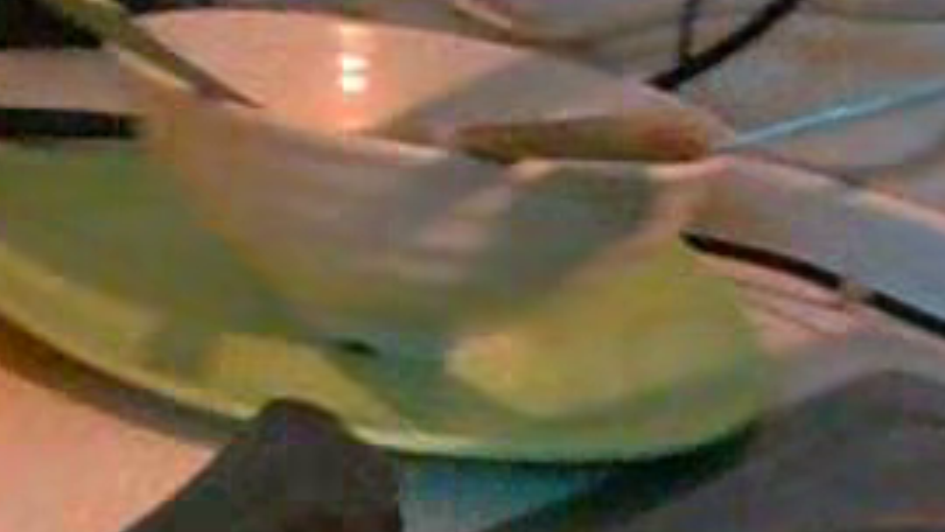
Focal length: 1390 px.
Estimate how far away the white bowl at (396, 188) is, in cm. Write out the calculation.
Real size ≈ 11.7 cm
Edge pixels: (148, 135), (654, 243)
Size in pixels = √((654 - 148)² + (243 - 135)²) = 517 px
Depth = focal length × real size / size in pixels = 1390 × 11.7 / 517 = 31.5 cm
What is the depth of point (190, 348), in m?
0.33
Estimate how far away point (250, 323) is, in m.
0.35
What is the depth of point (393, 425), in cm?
30.4
